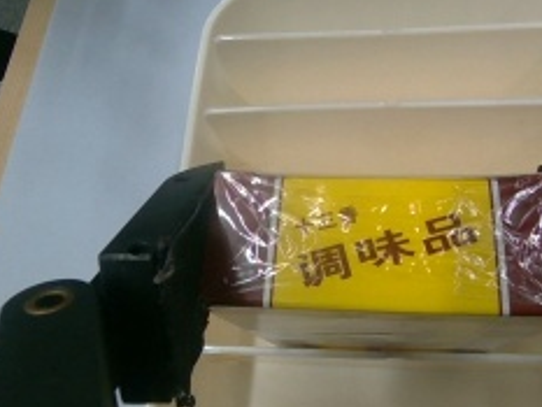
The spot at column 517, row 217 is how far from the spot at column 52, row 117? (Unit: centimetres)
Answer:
24.5 cm
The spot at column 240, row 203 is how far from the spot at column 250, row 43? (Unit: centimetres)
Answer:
11.1 cm
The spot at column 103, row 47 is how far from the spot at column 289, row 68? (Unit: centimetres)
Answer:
13.6 cm
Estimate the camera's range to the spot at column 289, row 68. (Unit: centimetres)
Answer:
18.0 cm
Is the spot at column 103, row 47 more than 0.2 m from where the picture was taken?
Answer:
Yes
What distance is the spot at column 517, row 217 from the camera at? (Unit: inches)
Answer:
2.7 in
